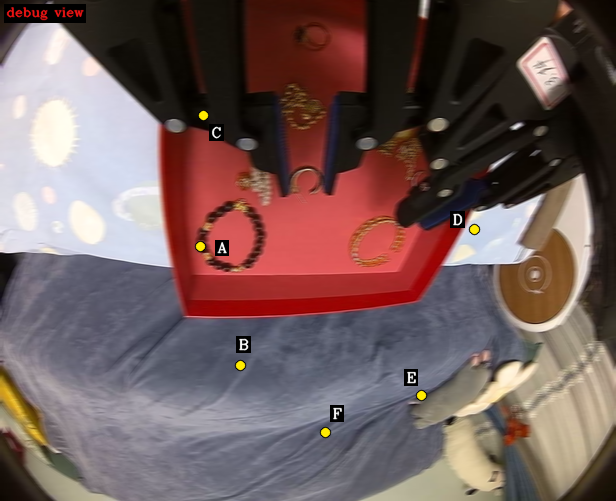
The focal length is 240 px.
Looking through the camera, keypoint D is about 264 mm away.
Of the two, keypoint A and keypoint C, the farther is keypoint A.
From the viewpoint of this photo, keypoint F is 715 mm away.
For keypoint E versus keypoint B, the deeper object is keypoint E.
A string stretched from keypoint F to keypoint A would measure 892 mm.
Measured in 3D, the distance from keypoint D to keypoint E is 990 mm.
